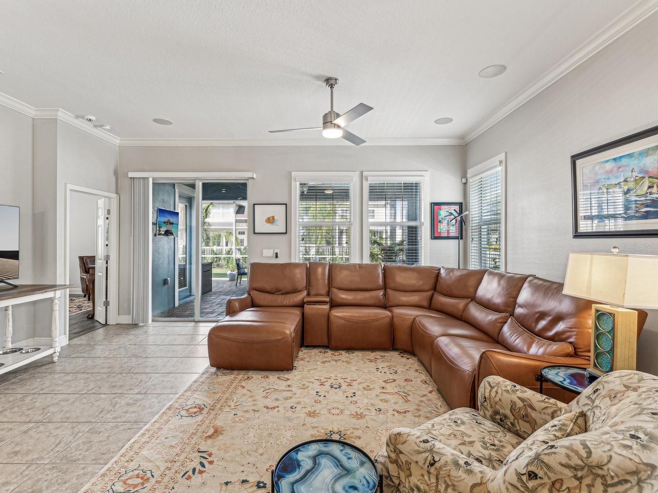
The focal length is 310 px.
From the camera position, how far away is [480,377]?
1.91 metres

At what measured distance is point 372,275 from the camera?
13.9 feet

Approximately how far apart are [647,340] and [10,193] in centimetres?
589

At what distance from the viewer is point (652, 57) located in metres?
1.99

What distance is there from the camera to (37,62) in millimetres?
2705

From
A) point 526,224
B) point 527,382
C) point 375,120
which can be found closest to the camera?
point 527,382

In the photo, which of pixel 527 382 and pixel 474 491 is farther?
pixel 527 382

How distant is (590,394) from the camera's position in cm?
106

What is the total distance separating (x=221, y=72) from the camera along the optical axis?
9.45 ft

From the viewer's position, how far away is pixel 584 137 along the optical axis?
251 centimetres

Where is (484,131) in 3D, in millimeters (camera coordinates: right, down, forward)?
(2064, -1526, 4177)

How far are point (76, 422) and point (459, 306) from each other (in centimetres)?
353

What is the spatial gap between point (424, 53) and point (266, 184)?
2.96 metres

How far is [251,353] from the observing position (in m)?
2.96

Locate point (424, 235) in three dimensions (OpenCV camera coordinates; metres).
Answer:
(1.46, -0.17, 4.82)

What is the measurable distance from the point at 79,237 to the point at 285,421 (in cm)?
736

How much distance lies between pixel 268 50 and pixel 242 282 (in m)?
5.70

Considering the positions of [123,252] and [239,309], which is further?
[123,252]

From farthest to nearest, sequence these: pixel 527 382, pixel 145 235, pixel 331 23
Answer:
pixel 145 235 → pixel 331 23 → pixel 527 382

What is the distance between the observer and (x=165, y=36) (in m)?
2.36

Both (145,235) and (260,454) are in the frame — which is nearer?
(260,454)

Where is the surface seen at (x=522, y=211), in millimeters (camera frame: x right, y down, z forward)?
(2080, -381, 3385)

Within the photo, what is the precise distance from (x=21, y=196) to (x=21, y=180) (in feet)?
0.61
